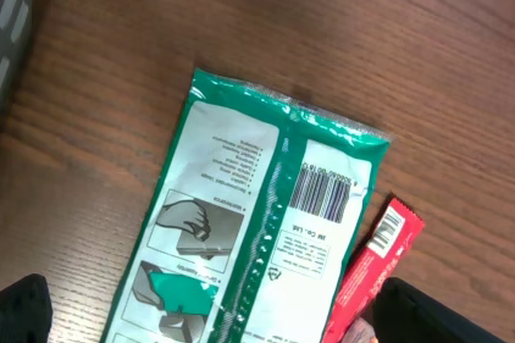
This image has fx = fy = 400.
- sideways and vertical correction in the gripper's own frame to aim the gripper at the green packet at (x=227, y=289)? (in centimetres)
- Move the gripper 1.1 cm to the right and 11.1 cm down.
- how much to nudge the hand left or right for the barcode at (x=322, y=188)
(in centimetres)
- It's 7.4 cm to the right.
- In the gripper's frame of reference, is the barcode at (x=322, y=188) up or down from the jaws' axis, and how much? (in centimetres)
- The up/down offset of the barcode at (x=322, y=188) from the tool axis, in the tool frame, is 6.0 cm down.
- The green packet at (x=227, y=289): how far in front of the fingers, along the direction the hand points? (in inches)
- 4.6 in ahead.
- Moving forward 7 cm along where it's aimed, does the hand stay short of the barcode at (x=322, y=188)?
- yes
